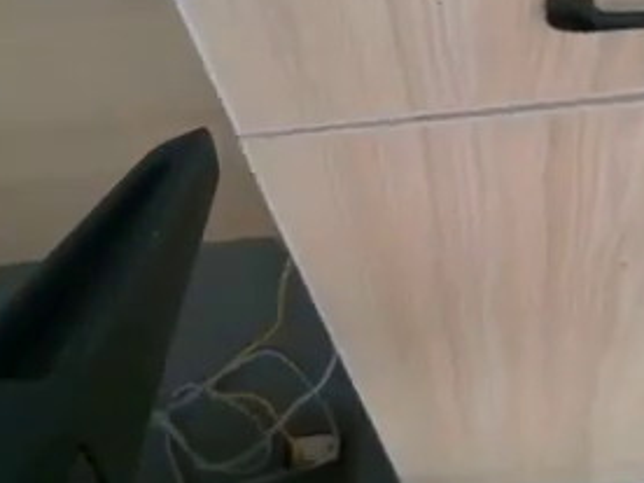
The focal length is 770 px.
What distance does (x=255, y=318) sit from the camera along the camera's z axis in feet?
4.229

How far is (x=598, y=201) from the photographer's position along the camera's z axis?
0.497 metres

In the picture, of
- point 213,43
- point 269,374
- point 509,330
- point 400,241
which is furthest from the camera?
point 269,374

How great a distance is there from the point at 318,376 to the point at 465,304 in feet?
2.066

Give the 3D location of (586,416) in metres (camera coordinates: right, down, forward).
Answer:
(0.293, 0.196, 0.826)

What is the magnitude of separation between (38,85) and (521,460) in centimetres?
79.9

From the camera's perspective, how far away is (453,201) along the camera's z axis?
1.627 ft

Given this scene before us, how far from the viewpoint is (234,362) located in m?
1.266

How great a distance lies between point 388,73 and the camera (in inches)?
15.20

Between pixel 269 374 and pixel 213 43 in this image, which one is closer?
pixel 213 43

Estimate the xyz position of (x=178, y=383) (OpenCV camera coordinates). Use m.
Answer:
(-0.217, 0.221, 1.277)

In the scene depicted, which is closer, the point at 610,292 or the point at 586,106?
the point at 586,106

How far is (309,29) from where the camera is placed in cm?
36.0

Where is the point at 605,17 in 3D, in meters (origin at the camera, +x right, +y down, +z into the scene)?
(0.130, -0.103, 0.332)

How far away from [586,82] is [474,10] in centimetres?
8.6

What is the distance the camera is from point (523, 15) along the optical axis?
34.9 cm

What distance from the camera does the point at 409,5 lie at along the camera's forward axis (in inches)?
13.60

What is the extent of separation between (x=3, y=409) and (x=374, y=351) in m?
0.610

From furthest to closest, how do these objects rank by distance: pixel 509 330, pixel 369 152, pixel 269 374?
pixel 269 374 > pixel 509 330 > pixel 369 152

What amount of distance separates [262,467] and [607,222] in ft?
2.624

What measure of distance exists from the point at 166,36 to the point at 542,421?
65.3 centimetres

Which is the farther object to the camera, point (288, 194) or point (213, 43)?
point (288, 194)

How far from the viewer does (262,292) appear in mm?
1307
